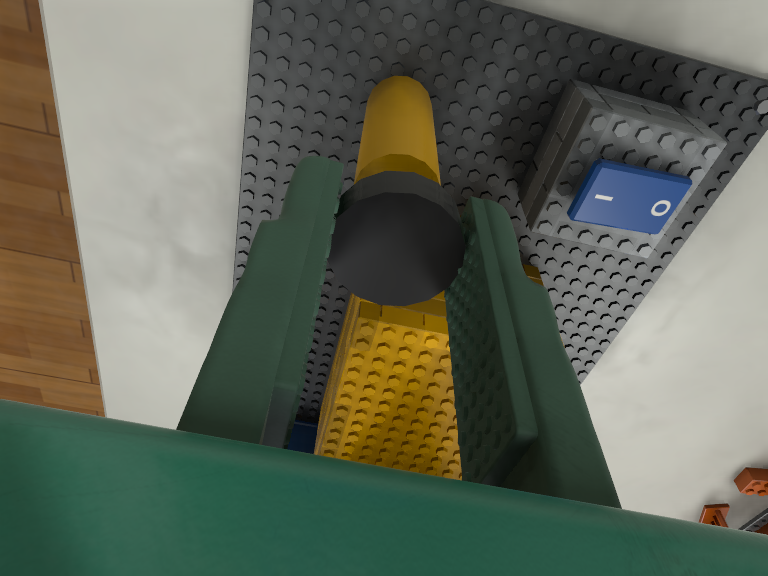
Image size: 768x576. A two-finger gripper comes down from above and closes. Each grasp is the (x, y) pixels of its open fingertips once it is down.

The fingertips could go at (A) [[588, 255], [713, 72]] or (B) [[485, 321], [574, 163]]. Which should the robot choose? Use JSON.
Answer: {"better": "A", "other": "finger_hits_object"}

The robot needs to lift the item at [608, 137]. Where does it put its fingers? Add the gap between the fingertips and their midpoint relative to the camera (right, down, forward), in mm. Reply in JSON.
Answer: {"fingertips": [[507, 143], [706, 177]], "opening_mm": 78, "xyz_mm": [83, -47, 193]}

